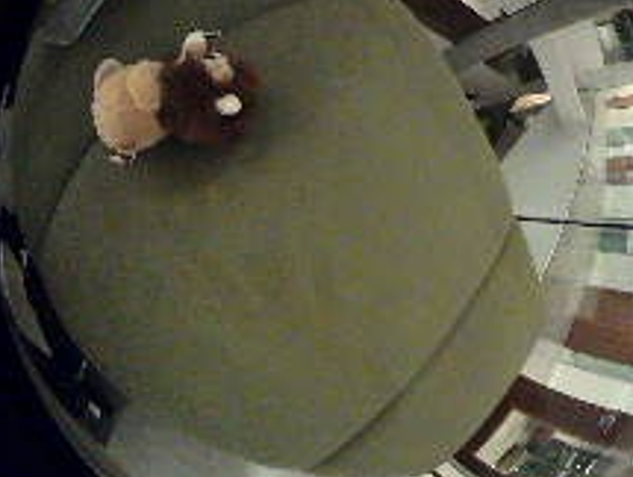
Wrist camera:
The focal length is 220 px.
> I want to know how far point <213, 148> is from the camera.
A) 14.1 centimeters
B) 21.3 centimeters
B
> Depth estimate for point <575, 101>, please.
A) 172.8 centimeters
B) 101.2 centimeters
A
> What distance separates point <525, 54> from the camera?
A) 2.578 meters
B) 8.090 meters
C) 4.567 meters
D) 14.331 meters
A
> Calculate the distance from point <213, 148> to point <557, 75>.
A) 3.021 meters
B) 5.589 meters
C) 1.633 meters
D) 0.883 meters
B
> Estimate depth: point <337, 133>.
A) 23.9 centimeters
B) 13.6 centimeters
A
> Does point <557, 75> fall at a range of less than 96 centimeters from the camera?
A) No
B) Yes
A
